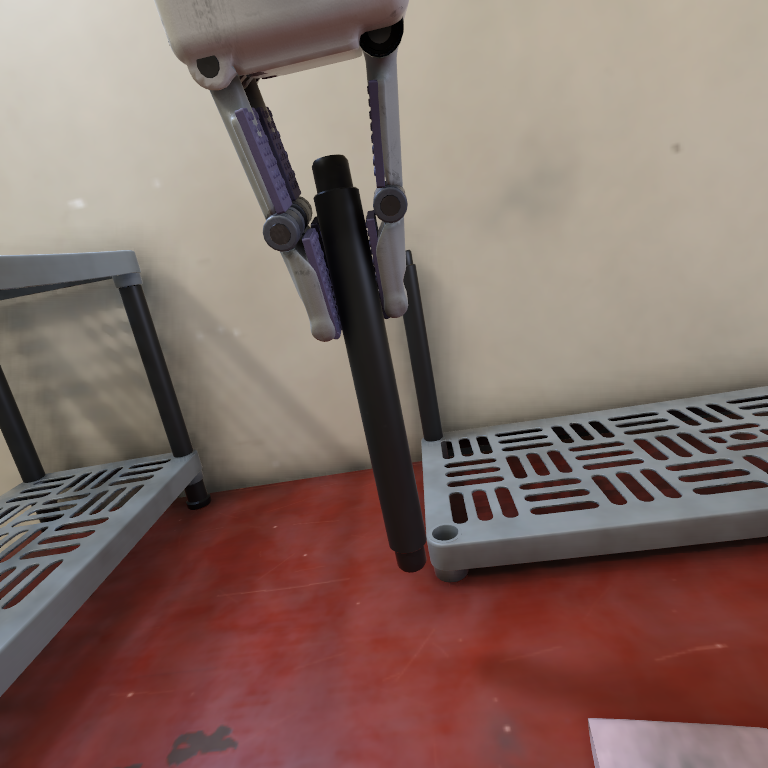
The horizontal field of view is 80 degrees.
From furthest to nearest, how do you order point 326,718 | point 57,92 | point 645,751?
point 57,92, point 326,718, point 645,751

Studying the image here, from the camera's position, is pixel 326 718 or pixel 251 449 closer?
pixel 326 718

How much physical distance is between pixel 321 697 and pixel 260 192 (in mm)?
263

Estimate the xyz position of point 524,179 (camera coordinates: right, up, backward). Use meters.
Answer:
(0.137, 0.199, -0.444)

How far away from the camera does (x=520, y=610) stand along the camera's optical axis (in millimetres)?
289

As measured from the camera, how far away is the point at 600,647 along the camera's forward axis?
0.254 metres

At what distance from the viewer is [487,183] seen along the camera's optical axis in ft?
1.465

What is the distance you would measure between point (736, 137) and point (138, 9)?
0.566 m

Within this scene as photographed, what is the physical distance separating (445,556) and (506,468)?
0.385 feet

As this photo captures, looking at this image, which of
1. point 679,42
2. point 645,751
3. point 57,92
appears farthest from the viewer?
point 57,92

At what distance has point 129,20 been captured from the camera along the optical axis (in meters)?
0.421

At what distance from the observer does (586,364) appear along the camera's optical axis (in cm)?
49.1

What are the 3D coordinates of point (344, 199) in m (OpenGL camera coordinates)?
(-0.017, 0.081, -0.200)

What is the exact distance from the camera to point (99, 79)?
1.428ft

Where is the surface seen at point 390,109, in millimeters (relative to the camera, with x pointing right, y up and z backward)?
(3, 108, -179)

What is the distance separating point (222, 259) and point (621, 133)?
40.9 cm

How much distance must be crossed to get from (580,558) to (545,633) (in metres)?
0.074

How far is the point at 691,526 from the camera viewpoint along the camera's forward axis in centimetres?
30.0

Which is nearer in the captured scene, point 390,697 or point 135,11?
point 390,697

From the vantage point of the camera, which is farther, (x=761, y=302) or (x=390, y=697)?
(x=761, y=302)

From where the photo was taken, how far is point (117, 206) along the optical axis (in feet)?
1.527

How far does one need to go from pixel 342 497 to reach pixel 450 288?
9.62 inches

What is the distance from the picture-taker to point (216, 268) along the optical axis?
0.478 m
